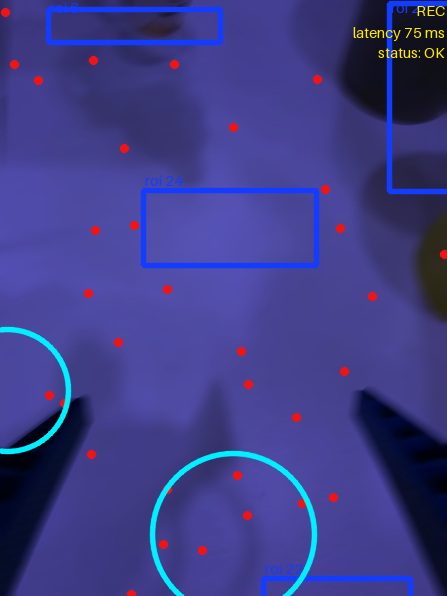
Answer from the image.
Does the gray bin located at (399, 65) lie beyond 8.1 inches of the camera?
yes
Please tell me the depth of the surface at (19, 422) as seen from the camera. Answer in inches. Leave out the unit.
11.5
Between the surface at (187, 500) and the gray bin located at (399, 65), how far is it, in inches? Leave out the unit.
20.1
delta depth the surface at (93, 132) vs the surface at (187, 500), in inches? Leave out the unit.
5.0
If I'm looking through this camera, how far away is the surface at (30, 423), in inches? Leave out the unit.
11.5
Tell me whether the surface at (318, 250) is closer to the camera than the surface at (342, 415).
no
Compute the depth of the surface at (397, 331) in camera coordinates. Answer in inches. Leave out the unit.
14.5
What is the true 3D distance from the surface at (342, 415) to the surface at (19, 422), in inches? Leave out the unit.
10.8
